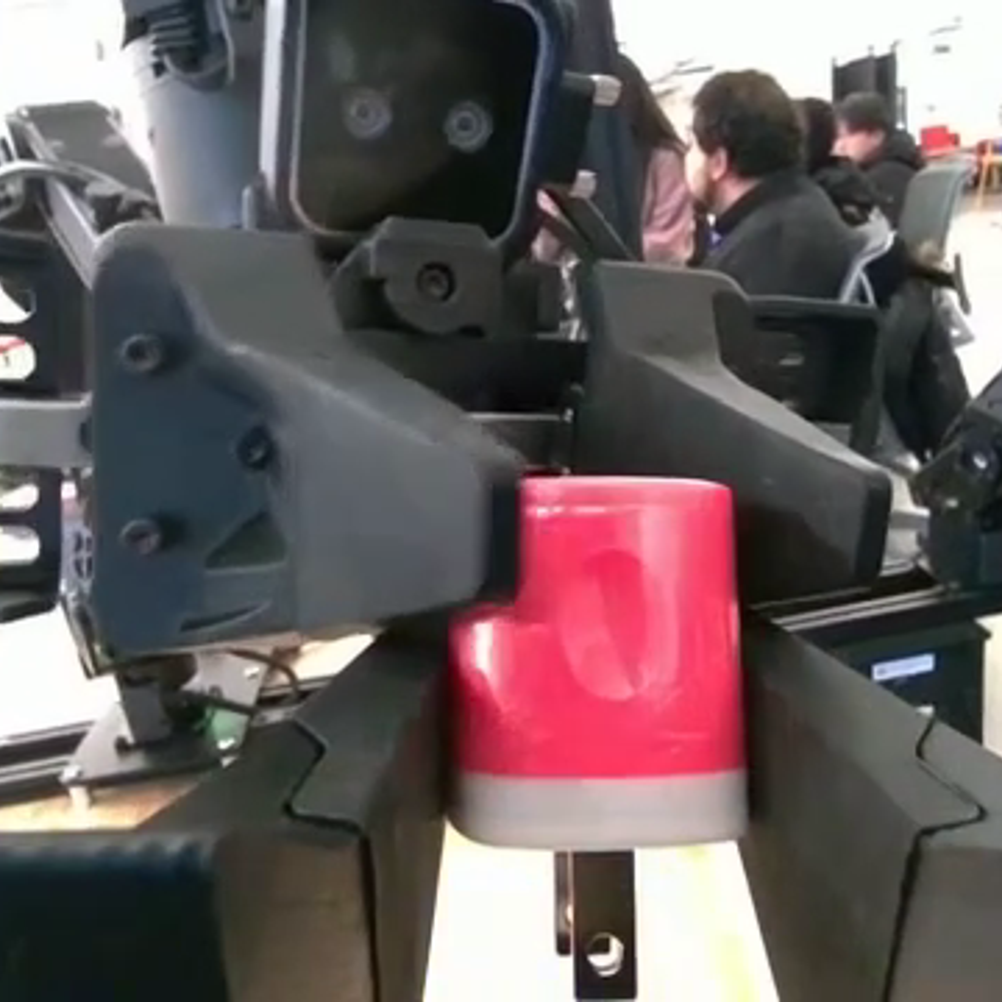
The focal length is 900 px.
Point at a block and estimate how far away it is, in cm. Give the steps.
Position in the image: (597, 663)
Edges: (590, 476), (602, 848)
Apparent size = sqrt((602 - 590)^2 + (848 - 476)^2) = 372 px
Actual size: about 3.4 cm
Distance from the camera = focal length * actual size / apparent size = 900 * 3.4 / 372 = 8.2 cm
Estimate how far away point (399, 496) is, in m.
0.089
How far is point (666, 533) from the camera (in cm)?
8.4
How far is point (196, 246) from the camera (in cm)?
12.3
